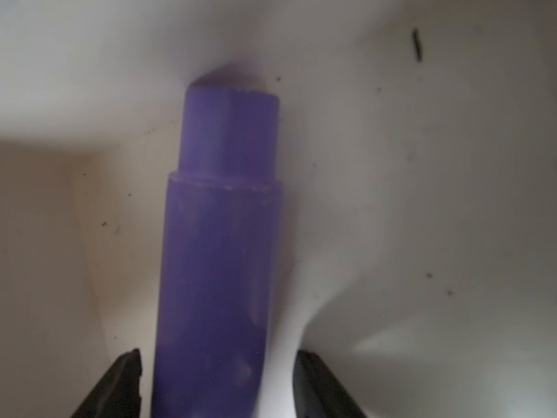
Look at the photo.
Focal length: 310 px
* **camera-to-point at (x=481, y=10) distance:** 3in
* **Distance (the point at (x=553, y=140), the point at (x=317, y=184)):** 2in
* **range the point at (x=481, y=10) to the point at (x=303, y=321):** 3in
